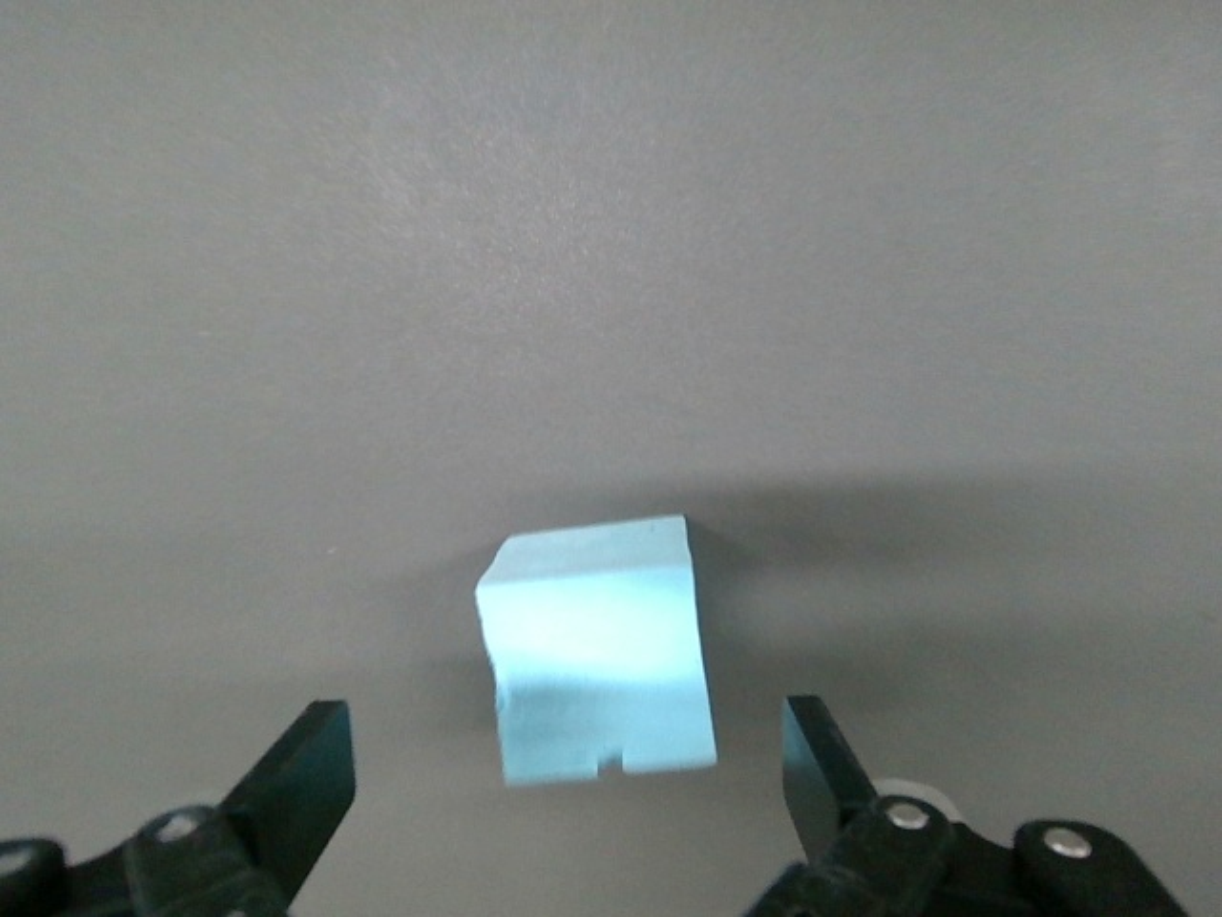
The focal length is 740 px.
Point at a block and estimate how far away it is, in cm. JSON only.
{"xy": [587, 610], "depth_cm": 20.1}
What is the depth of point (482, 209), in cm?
24.1
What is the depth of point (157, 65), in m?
0.239
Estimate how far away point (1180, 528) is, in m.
0.247
